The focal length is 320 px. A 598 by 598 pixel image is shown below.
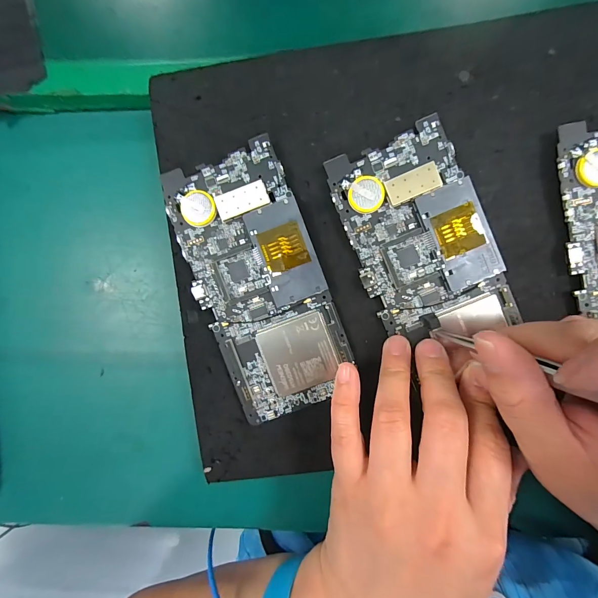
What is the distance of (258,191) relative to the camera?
0.595 ft

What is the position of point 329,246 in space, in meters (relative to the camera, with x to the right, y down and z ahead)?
(0.018, -0.032, 0.192)

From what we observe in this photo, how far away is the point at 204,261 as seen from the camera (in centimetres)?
18.7

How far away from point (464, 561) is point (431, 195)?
172mm

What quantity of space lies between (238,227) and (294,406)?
0.365 ft

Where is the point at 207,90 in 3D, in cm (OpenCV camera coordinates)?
(-5.5, -12.4, 18.9)

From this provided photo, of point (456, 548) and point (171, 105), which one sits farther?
point (171, 105)

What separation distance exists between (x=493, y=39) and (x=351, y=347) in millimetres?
197

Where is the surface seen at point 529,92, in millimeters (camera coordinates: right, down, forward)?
(133, -119, 183)

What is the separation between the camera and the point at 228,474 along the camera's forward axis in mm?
196

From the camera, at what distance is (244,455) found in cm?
19.6

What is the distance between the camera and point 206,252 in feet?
0.611

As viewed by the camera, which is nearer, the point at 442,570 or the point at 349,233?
the point at 442,570

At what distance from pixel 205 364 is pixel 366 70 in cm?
19.8

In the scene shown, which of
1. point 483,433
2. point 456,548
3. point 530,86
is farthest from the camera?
point 530,86

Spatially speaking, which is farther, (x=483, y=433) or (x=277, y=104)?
(x=277, y=104)

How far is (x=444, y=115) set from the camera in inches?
7.32

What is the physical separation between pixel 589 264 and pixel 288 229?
17.0cm

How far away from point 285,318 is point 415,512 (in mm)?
111

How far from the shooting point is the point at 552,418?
12.5 centimetres

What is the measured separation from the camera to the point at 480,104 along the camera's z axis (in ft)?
0.611

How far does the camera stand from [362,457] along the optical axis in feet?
0.506

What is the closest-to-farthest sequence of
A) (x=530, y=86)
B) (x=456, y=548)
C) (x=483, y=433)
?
(x=456, y=548) → (x=483, y=433) → (x=530, y=86)
